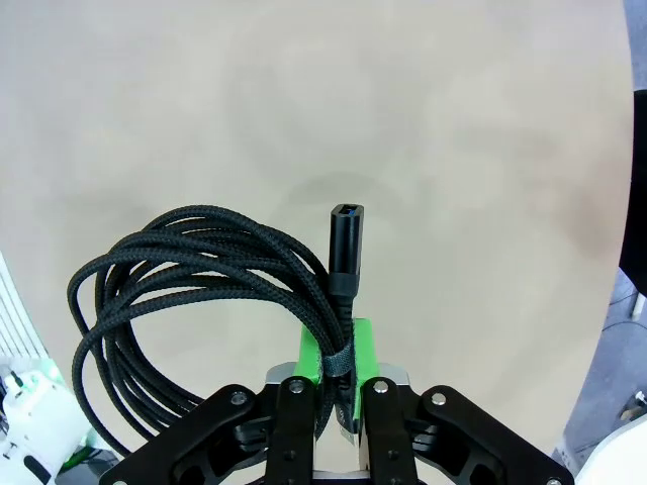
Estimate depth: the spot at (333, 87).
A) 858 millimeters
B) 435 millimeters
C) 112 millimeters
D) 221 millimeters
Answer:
D
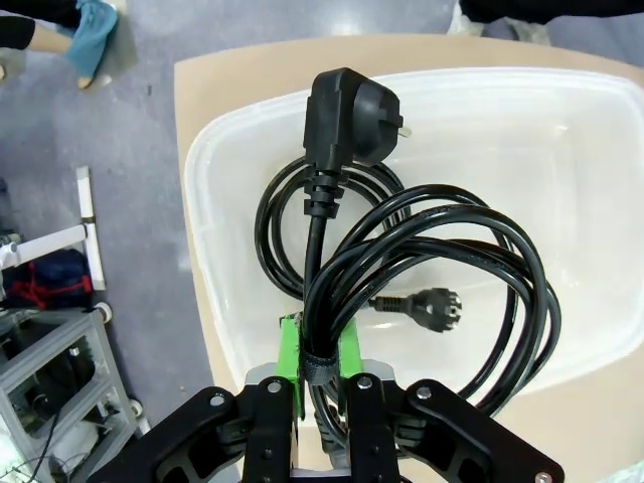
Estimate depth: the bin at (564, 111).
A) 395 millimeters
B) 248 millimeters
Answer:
B
